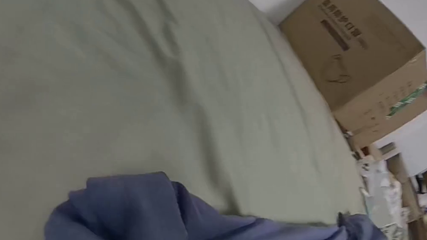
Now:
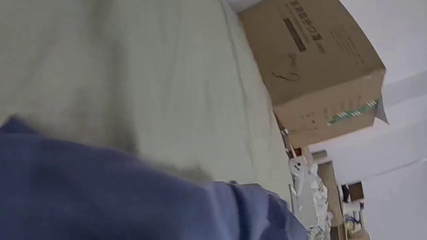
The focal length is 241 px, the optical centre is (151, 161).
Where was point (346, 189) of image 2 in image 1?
[420, 179]
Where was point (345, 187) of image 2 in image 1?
[418, 177]
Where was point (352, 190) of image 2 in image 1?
[426, 179]
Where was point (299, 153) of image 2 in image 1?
[366, 152]
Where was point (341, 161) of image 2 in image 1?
[408, 151]
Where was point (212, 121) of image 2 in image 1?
[279, 149]
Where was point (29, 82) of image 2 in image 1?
[151, 156]
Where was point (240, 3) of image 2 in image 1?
[278, 14]
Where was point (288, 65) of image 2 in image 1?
[337, 67]
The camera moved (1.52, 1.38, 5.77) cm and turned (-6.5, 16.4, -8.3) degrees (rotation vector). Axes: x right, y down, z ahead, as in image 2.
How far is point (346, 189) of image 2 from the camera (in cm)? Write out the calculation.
Same point in image 1: (420, 179)
Lens distortion: too large to triangulate
Depth by eye: about 229.6 cm
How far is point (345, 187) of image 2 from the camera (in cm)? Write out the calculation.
Same point in image 1: (418, 177)
Lens distortion: too large to triangulate
Depth by eye: about 230.2 cm
